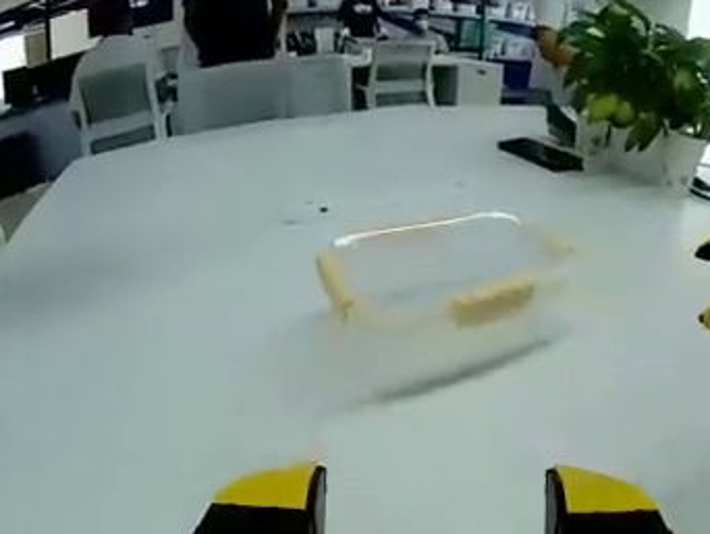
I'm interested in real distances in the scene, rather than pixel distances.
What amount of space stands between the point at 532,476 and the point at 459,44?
4.798 meters

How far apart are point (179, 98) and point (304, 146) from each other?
17.35 inches

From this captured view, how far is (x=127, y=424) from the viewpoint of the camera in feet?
0.871

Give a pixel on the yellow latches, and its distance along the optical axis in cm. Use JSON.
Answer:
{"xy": [493, 302], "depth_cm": 26.0}

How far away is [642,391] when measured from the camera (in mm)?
261

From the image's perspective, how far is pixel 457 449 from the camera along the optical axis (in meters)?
0.243

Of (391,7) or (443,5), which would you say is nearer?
(443,5)

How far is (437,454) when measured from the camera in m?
0.242

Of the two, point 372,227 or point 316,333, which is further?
point 372,227

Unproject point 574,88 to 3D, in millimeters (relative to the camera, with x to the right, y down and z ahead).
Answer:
(422, -362, 742)

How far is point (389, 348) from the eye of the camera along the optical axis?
32.8 centimetres

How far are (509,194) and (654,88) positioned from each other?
12.82 inches

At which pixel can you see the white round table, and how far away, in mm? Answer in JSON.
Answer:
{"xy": [154, 356], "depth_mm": 326}

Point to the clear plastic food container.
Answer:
(445,289)

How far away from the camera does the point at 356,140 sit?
2.809 feet

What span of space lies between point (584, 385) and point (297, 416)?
202mm

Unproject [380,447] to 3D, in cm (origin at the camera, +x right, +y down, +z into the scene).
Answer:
(1.3, 10.9, 24.9)

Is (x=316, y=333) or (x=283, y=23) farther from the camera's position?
(x=283, y=23)

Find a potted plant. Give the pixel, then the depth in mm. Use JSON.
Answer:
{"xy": [652, 86], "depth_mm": 550}

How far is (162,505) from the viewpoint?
214 mm

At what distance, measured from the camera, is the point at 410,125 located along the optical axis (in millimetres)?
970
